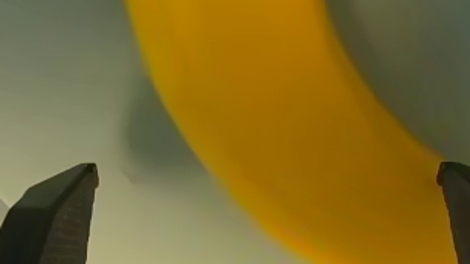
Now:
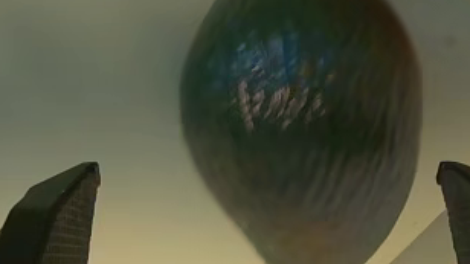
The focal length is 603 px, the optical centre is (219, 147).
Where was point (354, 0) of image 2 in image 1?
out of view
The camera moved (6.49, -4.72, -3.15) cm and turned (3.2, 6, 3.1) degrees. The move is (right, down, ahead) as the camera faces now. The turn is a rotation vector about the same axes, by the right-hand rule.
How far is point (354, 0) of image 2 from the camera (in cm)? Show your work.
In image 1: out of view, so can't triangulate
Depth ≈ 13.2 cm
